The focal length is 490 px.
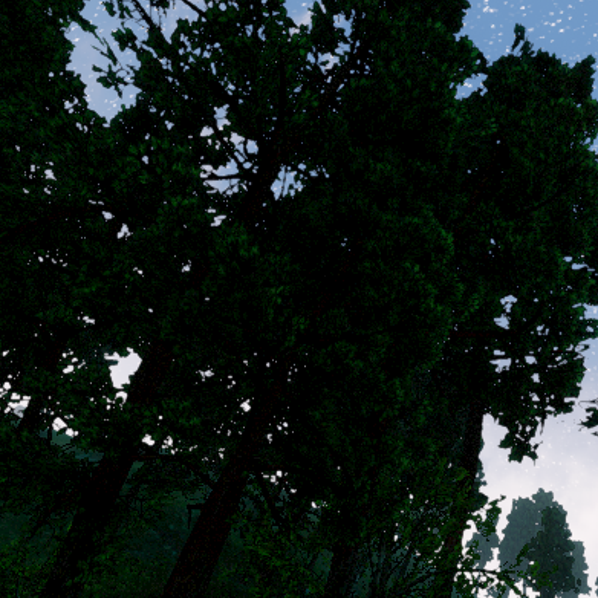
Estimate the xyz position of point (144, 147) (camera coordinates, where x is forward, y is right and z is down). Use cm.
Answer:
(1335, -358, -350)

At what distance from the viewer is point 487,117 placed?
26.6 m

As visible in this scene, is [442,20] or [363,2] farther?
[442,20]

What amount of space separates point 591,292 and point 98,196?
105ft

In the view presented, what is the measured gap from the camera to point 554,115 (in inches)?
870

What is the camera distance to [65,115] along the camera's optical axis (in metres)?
12.7

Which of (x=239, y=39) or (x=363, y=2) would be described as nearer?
(x=239, y=39)

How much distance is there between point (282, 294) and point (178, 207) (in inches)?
103

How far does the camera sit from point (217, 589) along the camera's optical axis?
3329 centimetres

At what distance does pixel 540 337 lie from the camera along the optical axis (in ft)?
69.2

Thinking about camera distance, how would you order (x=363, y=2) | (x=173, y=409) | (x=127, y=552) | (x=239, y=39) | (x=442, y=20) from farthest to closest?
(x=127, y=552), (x=442, y=20), (x=363, y=2), (x=239, y=39), (x=173, y=409)

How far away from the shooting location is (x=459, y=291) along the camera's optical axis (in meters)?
12.7

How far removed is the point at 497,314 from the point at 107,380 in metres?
16.1

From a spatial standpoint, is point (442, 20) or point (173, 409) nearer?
point (173, 409)

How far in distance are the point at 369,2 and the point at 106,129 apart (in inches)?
503

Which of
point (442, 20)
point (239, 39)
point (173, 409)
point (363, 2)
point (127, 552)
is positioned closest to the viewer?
point (173, 409)

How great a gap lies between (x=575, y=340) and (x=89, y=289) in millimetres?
19412

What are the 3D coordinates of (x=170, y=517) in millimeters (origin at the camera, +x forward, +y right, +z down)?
(57255, -14827, 26011)

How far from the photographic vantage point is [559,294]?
17991mm

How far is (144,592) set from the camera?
3044 cm

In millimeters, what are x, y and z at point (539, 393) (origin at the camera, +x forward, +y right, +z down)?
(22876, 12218, 4815)

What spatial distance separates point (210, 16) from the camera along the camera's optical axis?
1428 centimetres

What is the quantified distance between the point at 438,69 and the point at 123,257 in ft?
37.0
